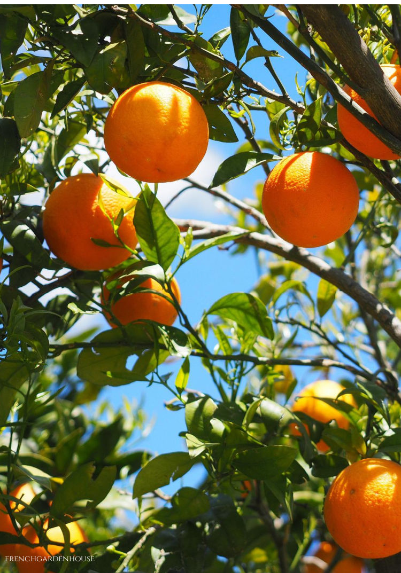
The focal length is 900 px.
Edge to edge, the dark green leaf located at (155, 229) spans 3.1 cm.
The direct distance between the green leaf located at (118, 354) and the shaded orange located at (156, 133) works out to 22.5 cm.
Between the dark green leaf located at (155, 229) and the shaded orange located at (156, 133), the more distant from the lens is the dark green leaf.
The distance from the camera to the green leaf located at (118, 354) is 75.7 cm.
